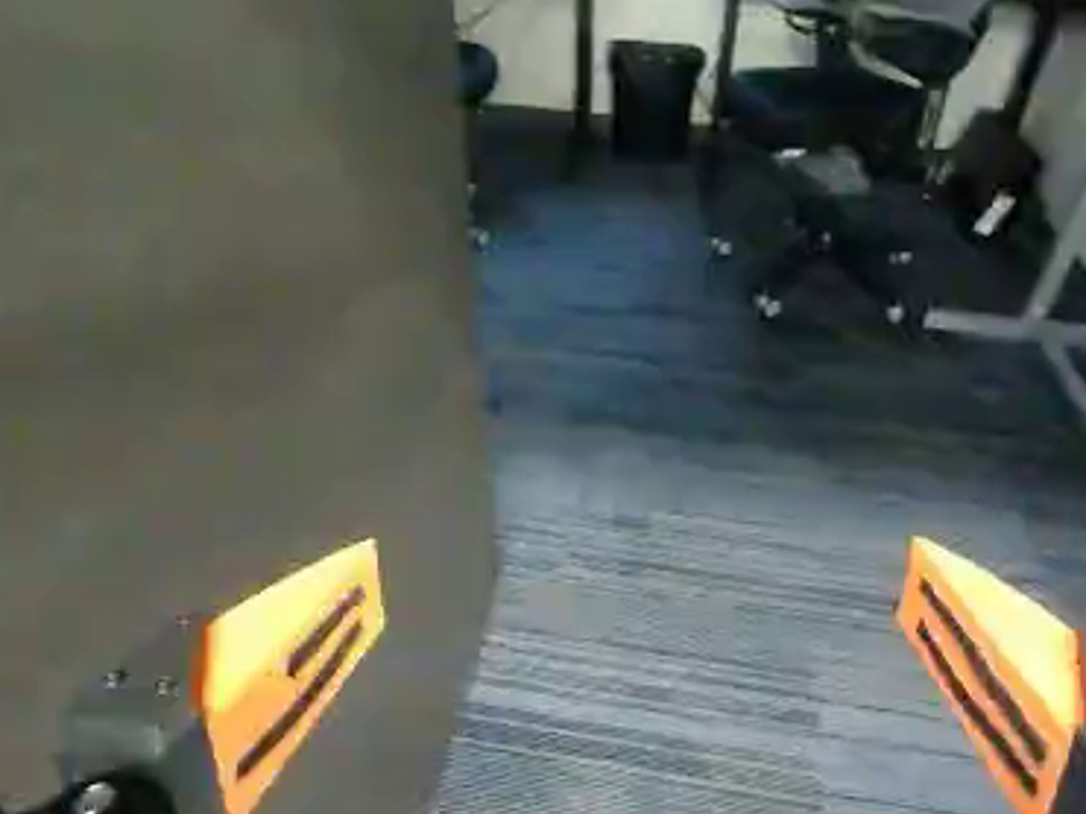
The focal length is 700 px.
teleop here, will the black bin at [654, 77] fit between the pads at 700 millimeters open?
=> Yep
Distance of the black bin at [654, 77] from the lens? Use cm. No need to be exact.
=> It's 268 centimeters away.
